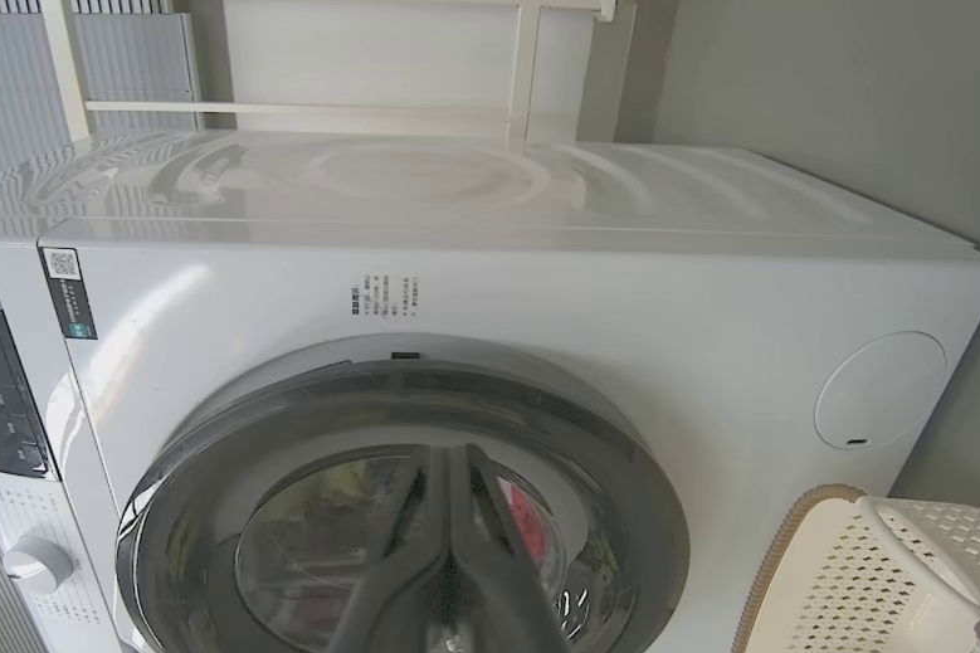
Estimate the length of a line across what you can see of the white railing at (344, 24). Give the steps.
True size ≈ 69.7 cm
Endpoints: (45, 24), (539, 24)
Size in the image = 539 - 45 = 494 px
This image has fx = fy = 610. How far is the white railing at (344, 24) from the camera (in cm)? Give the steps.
Distance from the camera = focal length · true size / size in the image = 610 · 69.7 / 494 = 86.1 cm
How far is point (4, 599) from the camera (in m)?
1.461
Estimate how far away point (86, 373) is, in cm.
43.7
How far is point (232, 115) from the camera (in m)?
0.998
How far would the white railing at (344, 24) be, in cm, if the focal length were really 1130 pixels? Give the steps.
Distance from the camera = focal length · true size / size in the image = 1130 · 69.7 / 494 = 159.4 cm
